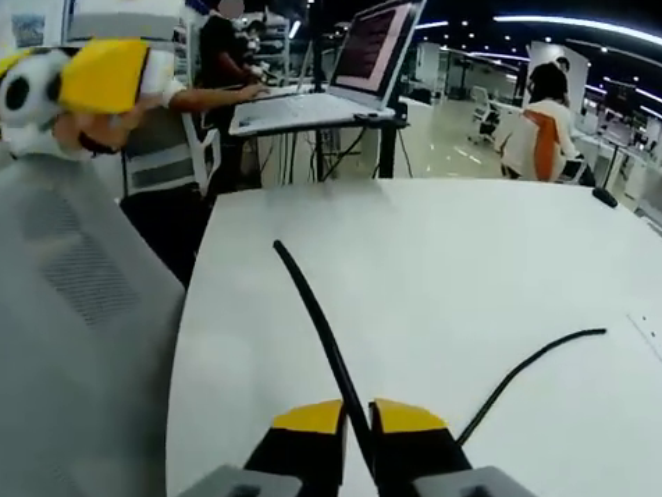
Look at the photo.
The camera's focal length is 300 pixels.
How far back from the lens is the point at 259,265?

about 0.361 m

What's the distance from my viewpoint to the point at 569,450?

about 0.138 m

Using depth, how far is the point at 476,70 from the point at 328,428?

about 6.029 m

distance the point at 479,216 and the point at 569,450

about 0.401 m

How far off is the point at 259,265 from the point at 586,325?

about 0.423 m

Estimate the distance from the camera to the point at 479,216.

about 0.462 m

